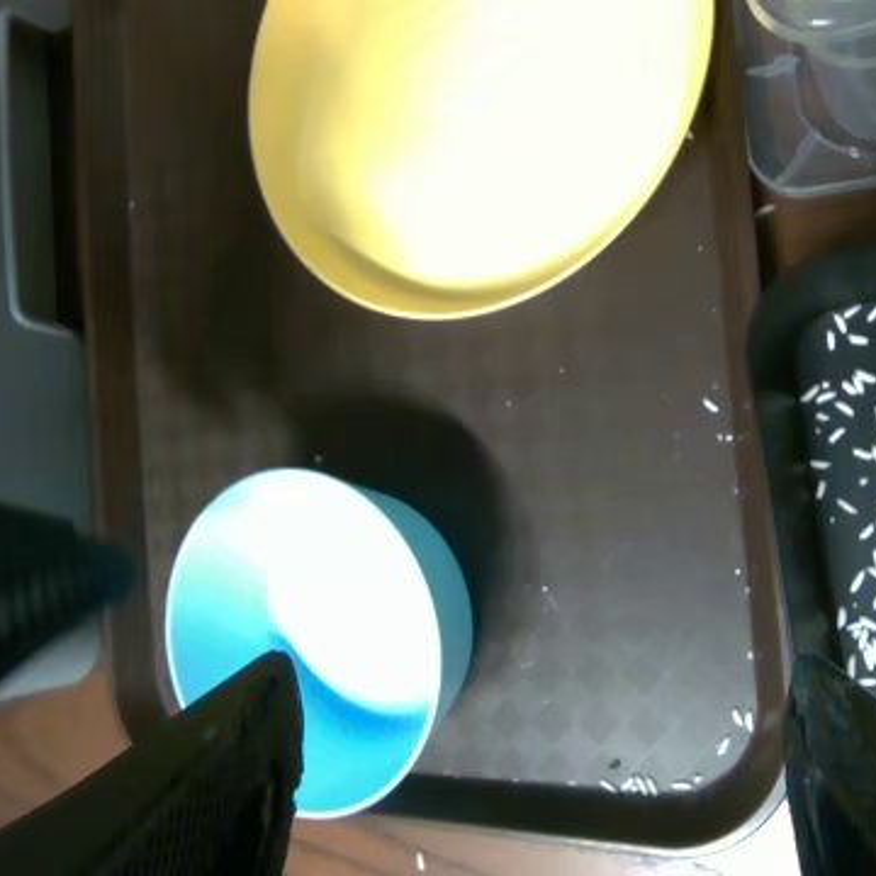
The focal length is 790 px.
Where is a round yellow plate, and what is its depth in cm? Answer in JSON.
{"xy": [468, 122], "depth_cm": 29.6}
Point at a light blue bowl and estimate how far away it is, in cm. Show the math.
Location: (315, 570)
Edge pixels: (200, 518), (429, 729)
Apparent size = √((429 − 200)² + (729 − 518)²) = 311 px
Physical size ≈ 11.9 cm
Depth = focal length × physical size ÷ apparent size = 790 × 11.9 ÷ 311 = 30.2 cm
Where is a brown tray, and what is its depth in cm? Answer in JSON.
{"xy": [521, 417], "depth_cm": 28.8}
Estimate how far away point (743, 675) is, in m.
0.256
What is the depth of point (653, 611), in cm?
26.8
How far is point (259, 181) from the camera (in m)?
0.340
